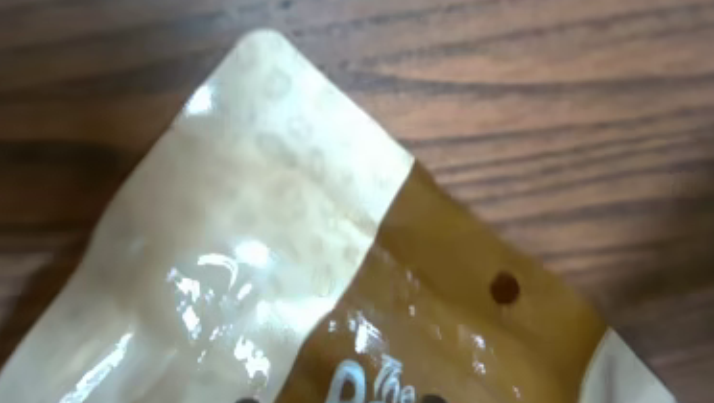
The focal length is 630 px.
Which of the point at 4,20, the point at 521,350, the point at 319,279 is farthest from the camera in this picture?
the point at 521,350

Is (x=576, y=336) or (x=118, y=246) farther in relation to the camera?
(x=576, y=336)

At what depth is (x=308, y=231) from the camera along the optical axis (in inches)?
5.00

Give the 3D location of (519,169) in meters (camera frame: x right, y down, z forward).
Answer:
(0.037, -0.007, 0.143)

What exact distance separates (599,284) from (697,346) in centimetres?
4.2

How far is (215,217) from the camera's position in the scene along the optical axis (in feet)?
0.393

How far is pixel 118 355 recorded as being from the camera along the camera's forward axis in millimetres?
117

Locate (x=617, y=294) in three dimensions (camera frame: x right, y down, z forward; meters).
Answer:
(0.066, 0.024, 0.161)

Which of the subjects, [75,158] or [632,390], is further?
[632,390]

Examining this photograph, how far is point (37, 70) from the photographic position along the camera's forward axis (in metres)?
0.107

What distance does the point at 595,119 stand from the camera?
14.7 centimetres

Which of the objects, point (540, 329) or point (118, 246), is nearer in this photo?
point (118, 246)

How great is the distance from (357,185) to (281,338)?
35 mm

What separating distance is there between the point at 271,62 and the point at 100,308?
0.187 feet

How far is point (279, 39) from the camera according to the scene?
0.119m

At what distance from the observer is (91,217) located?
115 mm

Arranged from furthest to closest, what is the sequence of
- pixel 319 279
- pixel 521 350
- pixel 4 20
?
pixel 521 350 → pixel 319 279 → pixel 4 20

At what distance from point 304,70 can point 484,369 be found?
80 millimetres

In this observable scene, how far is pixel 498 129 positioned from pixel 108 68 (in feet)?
0.267

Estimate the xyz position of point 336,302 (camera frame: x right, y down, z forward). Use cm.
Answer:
(-0.4, 2.1, 13.2)

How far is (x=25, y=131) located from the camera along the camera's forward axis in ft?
0.354

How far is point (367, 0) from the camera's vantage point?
123 mm
